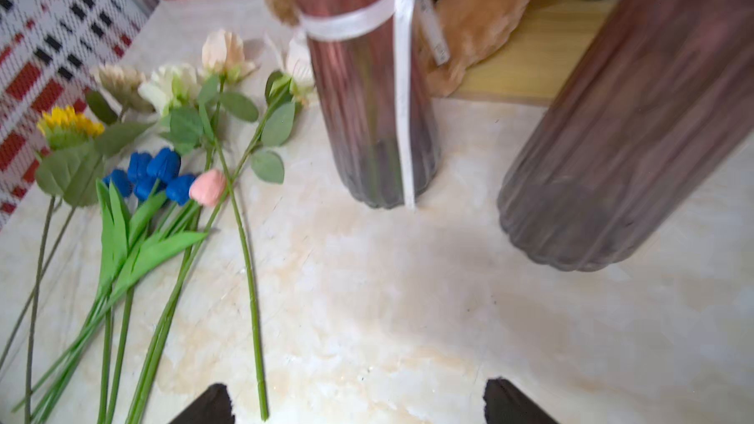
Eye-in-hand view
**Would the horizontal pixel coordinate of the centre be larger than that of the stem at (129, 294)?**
yes

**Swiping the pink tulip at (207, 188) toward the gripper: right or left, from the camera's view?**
right

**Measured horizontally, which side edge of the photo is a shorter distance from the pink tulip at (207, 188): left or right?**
left

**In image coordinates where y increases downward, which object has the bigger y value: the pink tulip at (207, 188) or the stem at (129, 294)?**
the stem

